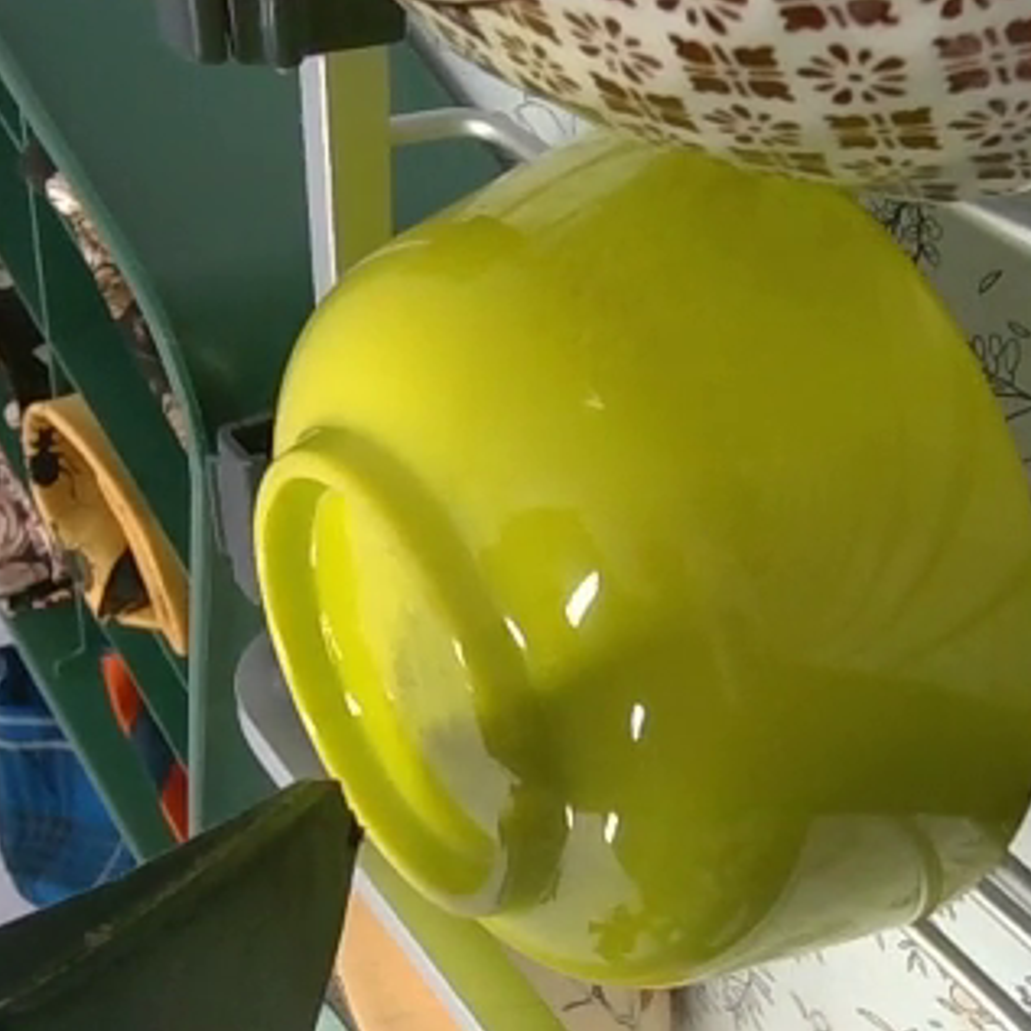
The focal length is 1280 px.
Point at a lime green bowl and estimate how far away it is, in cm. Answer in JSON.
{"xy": [655, 567], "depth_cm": 11.9}
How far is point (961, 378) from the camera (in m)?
0.128
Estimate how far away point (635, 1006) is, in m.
0.318
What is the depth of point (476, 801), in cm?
14.4
